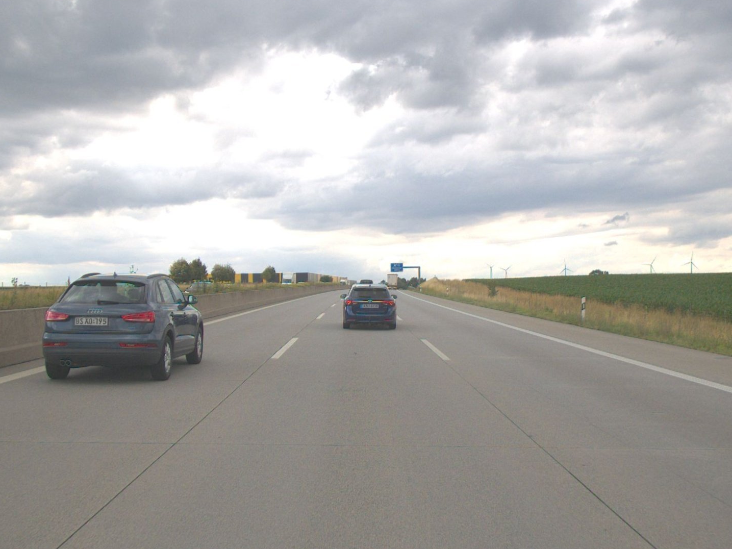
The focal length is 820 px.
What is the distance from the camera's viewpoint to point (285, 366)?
14.9 metres

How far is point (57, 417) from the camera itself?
929cm

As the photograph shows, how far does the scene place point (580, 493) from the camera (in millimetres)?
6064

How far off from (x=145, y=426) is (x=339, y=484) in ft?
10.8

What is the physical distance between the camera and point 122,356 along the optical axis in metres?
10.0

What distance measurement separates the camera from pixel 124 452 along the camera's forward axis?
7354mm

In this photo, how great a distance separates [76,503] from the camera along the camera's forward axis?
5648mm

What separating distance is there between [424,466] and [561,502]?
4.80 feet

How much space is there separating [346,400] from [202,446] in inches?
128

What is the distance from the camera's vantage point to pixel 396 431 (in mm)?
8406

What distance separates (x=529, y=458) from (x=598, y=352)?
1235 centimetres

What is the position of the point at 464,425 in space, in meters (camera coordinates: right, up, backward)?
(1.06, -1.55, -8.84)

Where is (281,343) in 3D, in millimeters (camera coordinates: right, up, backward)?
(-2056, -1599, -19963)

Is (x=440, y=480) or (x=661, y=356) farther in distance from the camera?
(x=661, y=356)

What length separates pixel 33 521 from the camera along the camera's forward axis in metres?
5.24

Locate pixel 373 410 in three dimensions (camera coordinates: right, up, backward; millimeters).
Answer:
(91, -1551, -9826)

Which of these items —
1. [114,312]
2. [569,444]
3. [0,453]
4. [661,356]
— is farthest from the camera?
[661,356]

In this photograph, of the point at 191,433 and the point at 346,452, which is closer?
the point at 346,452

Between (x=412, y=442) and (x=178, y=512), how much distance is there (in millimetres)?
2880

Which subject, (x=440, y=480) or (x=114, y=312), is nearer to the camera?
(x=440, y=480)

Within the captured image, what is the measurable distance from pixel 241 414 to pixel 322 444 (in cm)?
201

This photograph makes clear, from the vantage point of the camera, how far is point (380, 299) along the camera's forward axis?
25.1m

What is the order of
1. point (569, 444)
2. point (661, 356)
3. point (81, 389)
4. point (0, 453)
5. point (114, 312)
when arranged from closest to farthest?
point (0, 453) < point (569, 444) < point (114, 312) < point (81, 389) < point (661, 356)
